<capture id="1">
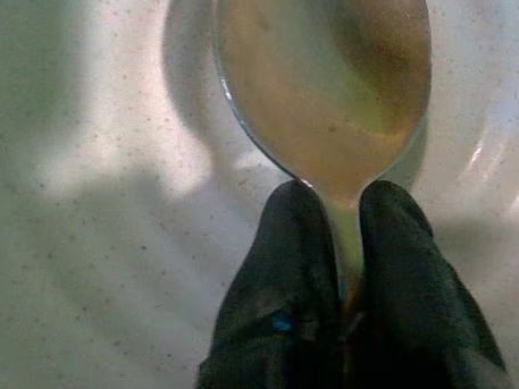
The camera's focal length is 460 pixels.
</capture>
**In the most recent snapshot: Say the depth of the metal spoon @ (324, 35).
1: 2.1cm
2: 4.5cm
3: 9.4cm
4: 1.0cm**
3

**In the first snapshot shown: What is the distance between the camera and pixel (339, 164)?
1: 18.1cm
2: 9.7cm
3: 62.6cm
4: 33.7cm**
2

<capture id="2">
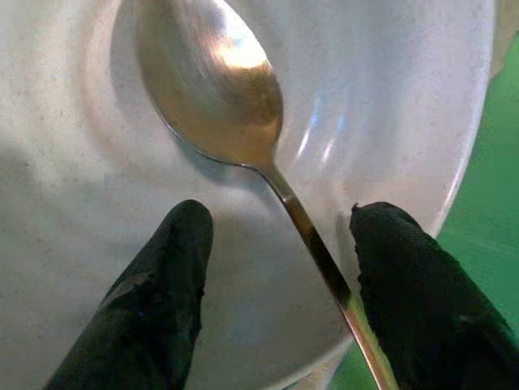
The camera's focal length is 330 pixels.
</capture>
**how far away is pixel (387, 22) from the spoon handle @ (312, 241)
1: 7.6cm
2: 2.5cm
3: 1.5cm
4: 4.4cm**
1

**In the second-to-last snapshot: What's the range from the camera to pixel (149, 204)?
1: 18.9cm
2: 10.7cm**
2

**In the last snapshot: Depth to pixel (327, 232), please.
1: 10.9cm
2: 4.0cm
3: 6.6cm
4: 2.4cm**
1

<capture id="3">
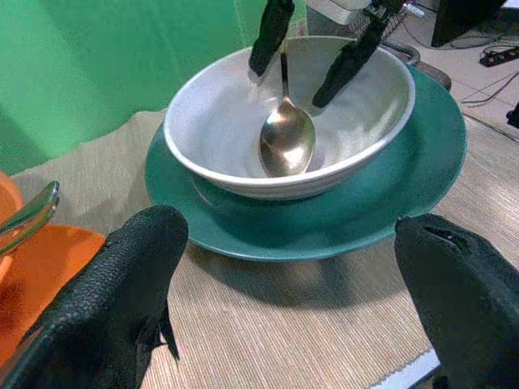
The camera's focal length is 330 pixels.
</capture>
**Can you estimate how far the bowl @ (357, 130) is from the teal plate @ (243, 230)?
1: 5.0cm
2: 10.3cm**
2

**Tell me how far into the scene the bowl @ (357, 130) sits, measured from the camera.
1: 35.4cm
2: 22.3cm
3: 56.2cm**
2

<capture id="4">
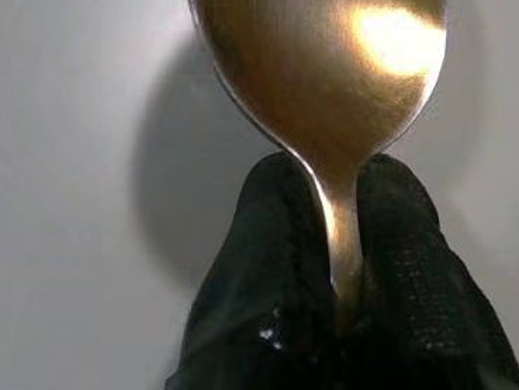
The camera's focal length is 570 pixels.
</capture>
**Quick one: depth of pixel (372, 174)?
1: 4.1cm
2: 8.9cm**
2

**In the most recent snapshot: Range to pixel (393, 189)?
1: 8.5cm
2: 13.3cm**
1

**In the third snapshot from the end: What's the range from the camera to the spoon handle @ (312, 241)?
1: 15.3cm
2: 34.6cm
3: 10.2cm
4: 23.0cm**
3

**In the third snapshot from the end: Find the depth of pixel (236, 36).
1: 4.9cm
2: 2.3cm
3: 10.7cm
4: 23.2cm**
3

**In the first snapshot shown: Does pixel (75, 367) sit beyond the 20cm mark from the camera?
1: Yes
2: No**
2

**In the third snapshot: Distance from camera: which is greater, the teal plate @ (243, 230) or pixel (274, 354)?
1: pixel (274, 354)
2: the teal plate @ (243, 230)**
2

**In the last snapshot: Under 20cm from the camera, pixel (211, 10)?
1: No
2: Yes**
2

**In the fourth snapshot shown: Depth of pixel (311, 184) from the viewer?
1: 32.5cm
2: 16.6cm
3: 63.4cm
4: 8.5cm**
4

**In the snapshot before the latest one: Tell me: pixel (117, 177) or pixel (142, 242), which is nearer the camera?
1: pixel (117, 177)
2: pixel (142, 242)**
2

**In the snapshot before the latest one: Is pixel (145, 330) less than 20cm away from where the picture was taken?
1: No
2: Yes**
2

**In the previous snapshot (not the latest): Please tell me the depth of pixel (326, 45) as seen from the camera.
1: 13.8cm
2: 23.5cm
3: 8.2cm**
2

